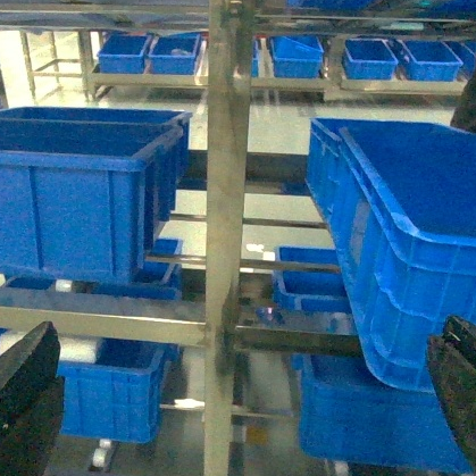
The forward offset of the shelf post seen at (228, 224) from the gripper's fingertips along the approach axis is 0.341 m.
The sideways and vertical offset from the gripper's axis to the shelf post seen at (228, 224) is 0.013 m right and 0.176 m down.
